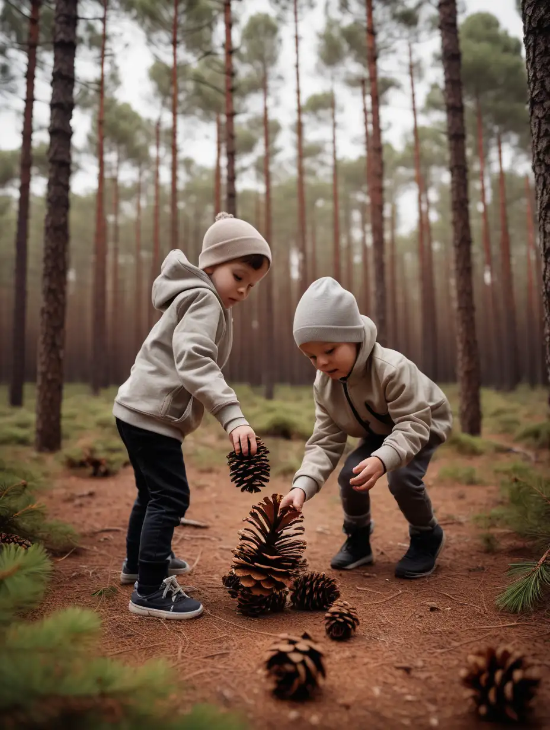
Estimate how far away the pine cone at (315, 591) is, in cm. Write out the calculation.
Endpoints: (290, 592), (340, 592)
Physical span ≈ 23.1 cm
Apparent span = 340 − 290 = 50 px
Focal length ≈ 460 px
Distance = focal length × physical span ÷ apparent span = 460 × 23.1 ÷ 50 = 212.5 cm
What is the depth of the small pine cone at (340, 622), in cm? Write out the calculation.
Endpoints: (340, 599), (340, 641)
Physical span ≈ 16.3 cm
Apparent span = 641 − 599 = 42 px
Distance = focal length × physical span ÷ apparent span = 460 × 16.3 ÷ 42 = 178.5 cm
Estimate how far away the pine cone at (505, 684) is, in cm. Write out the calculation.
Endpoints: (460, 679), (540, 679)
Physical span ≈ 22.3 cm
Apparent span = 540 − 460 = 80 px
Distance = focal length × physical span ÷ apparent span = 460 × 22.3 ÷ 80 = 128.2 cm
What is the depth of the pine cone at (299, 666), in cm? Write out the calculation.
Endpoints: (304, 632), (303, 700)
Physical span ≈ 20.6 cm
Apparent span = √((304 − 303)² + (700 − 632)²) = 68 px
Distance = focal length × physical span ÷ apparent span = 460 × 20.6 ÷ 68 = 139.4 cm
